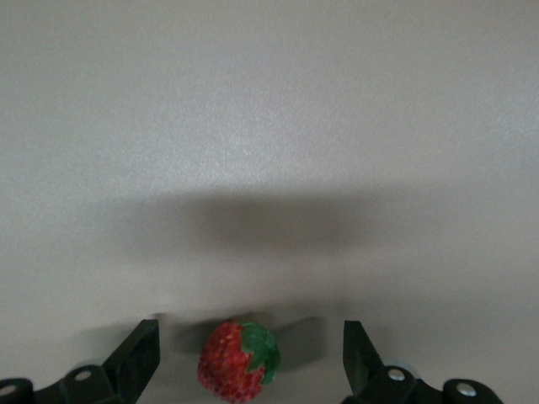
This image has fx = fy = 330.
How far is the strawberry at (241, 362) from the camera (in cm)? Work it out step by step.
Physical size: about 3.2 cm
Opposite edges: (208, 340), (271, 382)
Size in the image = sqrt((271 - 208)^2 + (382 - 340)^2) = 76 px
Depth = focal length * physical size / size in the image = 330 * 3.2 / 76 = 13.9 cm
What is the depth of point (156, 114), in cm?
14.3
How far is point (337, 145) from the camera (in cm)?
14.7
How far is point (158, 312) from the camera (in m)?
0.15
